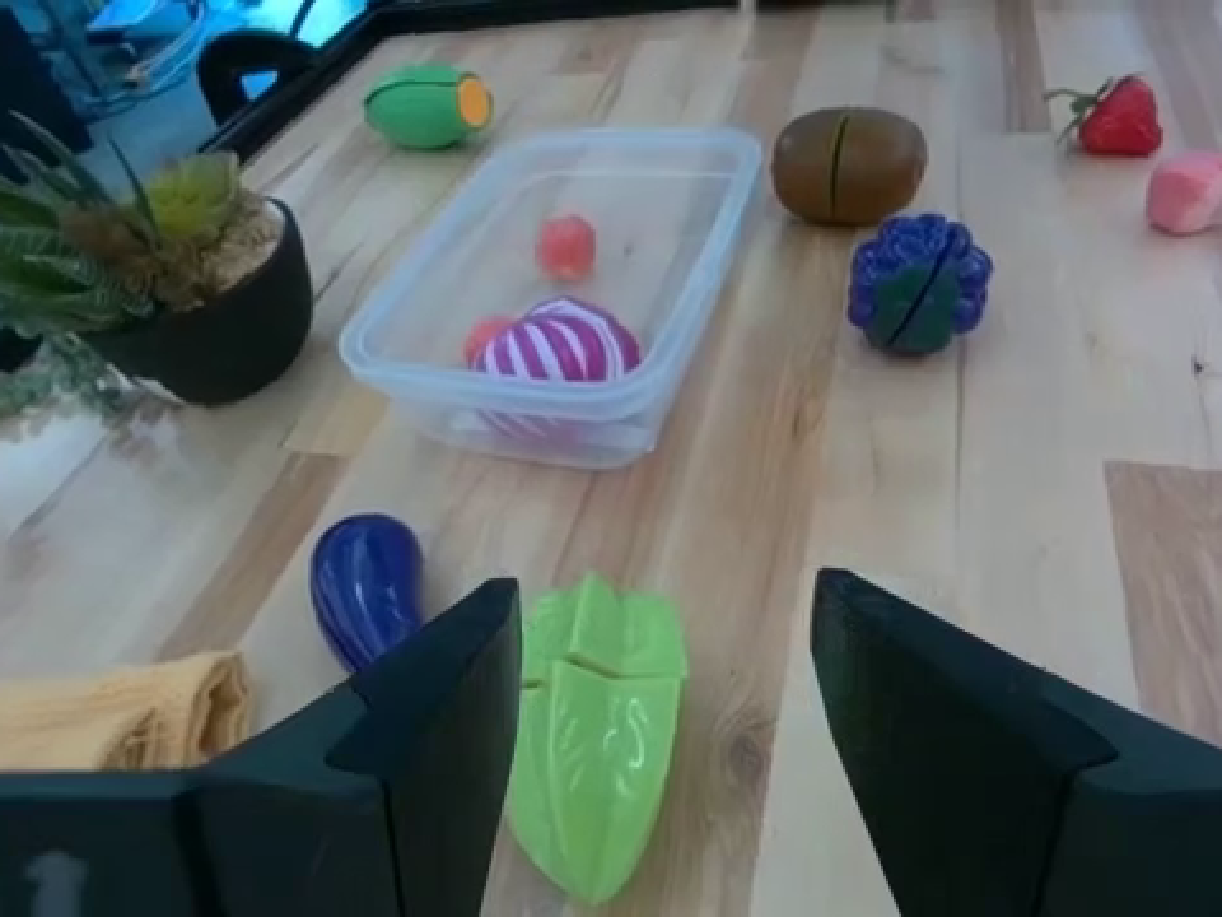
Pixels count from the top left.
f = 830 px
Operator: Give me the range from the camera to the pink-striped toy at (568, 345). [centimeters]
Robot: 28.5 centimeters
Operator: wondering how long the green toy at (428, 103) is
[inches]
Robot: 3.2 inches
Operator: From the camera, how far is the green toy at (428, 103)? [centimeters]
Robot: 49.0 centimeters
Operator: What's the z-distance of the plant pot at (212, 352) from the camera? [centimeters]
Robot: 33.6 centimeters
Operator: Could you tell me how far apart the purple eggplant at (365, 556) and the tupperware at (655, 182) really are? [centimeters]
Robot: 21.7 centimeters
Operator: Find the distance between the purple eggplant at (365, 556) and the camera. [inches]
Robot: 9.9 inches
